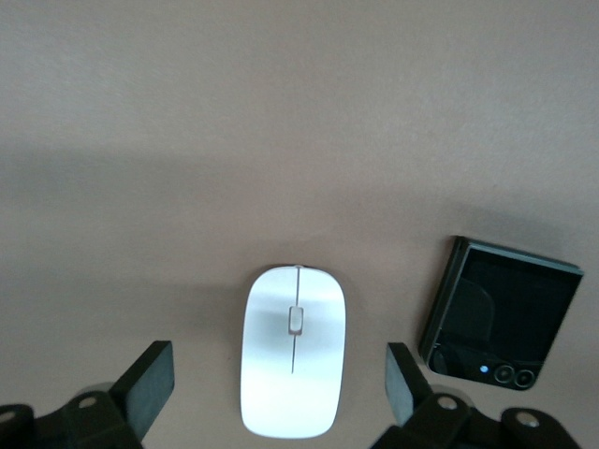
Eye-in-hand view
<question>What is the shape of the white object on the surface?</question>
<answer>An elongated rounded rectangle</answer>
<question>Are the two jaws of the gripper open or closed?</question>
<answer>The two jaws of the gripper are open, with a clear gap between them.</answer>
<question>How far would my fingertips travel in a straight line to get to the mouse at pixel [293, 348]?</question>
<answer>3.4 centimeters</answer>
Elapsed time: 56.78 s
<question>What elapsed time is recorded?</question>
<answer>The recorded elapsed time is 56.78 s.</answer>
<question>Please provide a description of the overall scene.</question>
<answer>A white computer mouse with a scroll wheel rests on a plain greyish-beige surface, and a dark, glossy, squarish device with two round lenses and a small blue spot lies to its right. The two dark jaws of a gripper extend into view from the bottom edge. Soft shadows fall across the otherwise bare surface.</answer>
